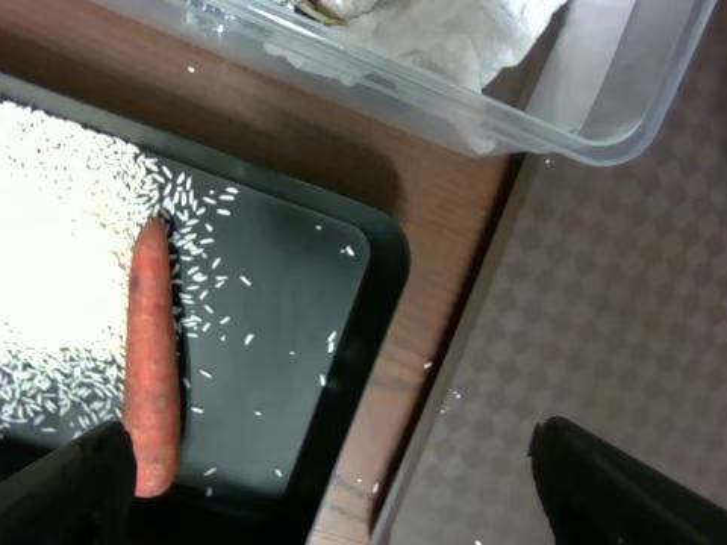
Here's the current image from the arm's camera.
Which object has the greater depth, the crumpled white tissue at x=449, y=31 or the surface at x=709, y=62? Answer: surface at x=709, y=62
